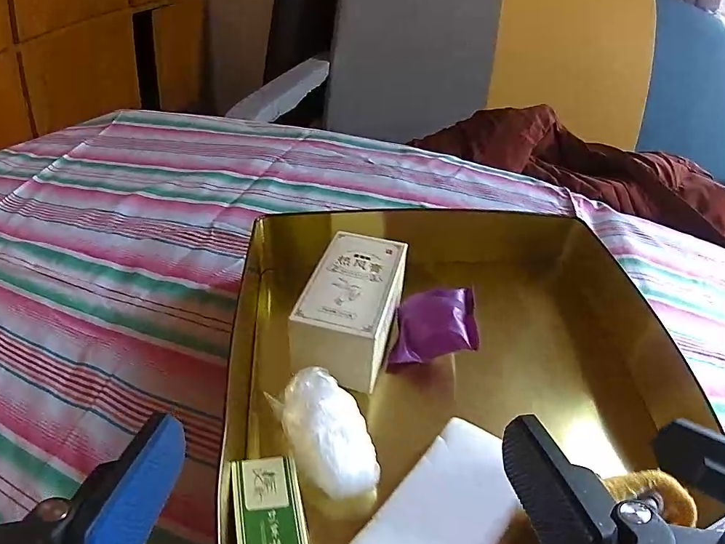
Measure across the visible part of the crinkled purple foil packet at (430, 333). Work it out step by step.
Actual span ≈ 4.7 cm
Opposite edges: (421, 291), (436, 360)
Span in pixels = √((436 − 421)² + (360 − 291)²) = 71 px
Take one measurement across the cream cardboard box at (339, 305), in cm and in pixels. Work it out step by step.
Actual span ≈ 5.7 cm
Opposite edges: (299, 295), (392, 320)
Span in pixels = √((392 − 299)² + (320 − 295)²) = 96 px
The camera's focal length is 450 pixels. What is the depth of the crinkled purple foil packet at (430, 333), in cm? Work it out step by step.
Distance from the camera = focal length × actual span / span in pixels = 450 × 4.7 / 71 = 29.8 cm
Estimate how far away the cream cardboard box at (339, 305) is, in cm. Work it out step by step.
Distance from the camera = focal length × actual span / span in pixels = 450 × 5.7 / 96 = 26.7 cm
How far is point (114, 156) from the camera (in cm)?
53.8
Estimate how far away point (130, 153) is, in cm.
54.4
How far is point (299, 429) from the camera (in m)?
0.214
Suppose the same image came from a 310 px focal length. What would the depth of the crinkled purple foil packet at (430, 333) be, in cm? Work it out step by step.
Distance from the camera = focal length × actual span / span in pixels = 310 × 4.7 / 71 = 20.5 cm
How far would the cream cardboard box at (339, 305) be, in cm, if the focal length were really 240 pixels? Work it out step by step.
Distance from the camera = focal length × actual span / span in pixels = 240 × 5.7 / 96 = 14.2 cm
